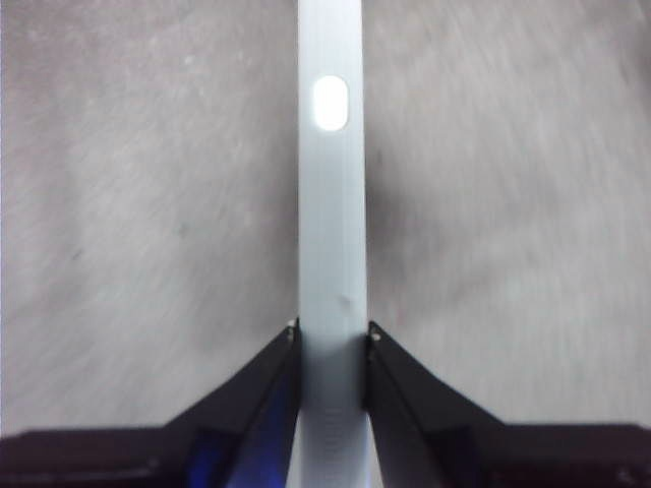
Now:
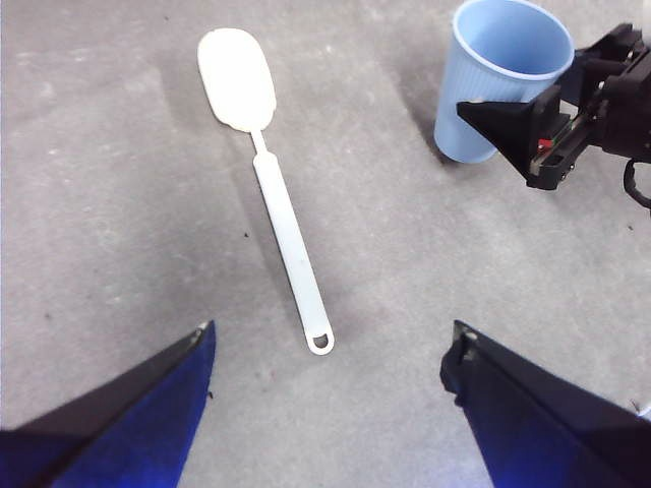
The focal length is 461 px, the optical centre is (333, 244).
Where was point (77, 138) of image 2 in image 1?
[214, 48]
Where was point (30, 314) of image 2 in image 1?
[171, 225]
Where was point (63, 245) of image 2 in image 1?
[201, 159]
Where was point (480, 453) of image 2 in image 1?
on the gripper
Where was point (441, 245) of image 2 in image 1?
[616, 181]
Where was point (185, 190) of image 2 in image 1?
hidden
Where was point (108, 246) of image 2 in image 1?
[242, 162]
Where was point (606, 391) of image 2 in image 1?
out of view
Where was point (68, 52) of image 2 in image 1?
out of view
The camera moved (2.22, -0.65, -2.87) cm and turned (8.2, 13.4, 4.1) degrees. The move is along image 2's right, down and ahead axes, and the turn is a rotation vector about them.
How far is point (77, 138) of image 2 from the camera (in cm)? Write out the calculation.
Same point in image 1: (214, 48)
Lens distortion: small
With the camera's turn undone = (214, 48) rotated by (-8.2, -13.4, -4.1) degrees = (86, 121)
Disparity in y = 121 - 138 = -17 px
Pixels from centre = 121 - 244 = -123 px
Depth = (focal length * move down - pixels from centre * move ahead) / disparity = (461 * (-0.65) - (-123) * (-2.87)) / (-17) = (-299.65 - 353.01) / (-17) = -652.66 / (-17) = 38.4 cm
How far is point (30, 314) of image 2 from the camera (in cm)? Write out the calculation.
Same point in image 1: (171, 225)
Lens distortion: small
With the camera's turn undone = (171, 225) rotated by (-8.2, -13.4, -4.1) degrees = (36, 311)
Disparity in x = 36 - 30 = 6 px, too small to triangulate
Estimated depth ~ 31.8 cm
